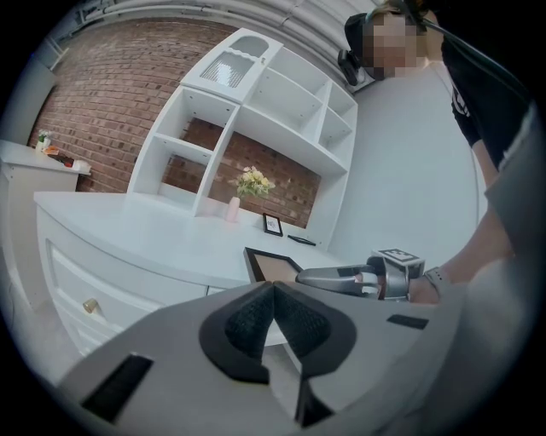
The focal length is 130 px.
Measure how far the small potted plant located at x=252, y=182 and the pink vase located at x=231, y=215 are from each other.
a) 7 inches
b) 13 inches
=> a)
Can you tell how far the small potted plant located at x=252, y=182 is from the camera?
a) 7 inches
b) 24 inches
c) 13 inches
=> b)
